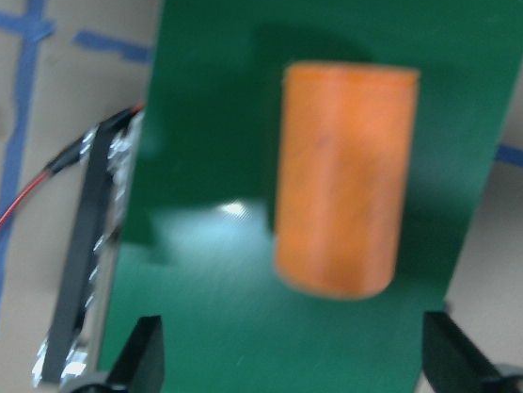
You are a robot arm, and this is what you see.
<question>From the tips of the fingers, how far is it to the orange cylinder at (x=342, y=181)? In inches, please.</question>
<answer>2.2 in</answer>
